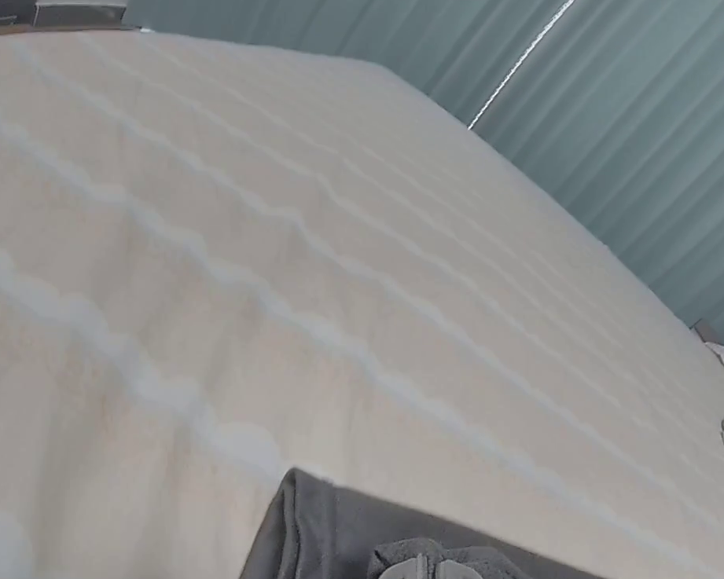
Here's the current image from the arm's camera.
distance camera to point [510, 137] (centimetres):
143
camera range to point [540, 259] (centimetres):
55
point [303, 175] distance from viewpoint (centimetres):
34
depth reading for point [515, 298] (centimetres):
39
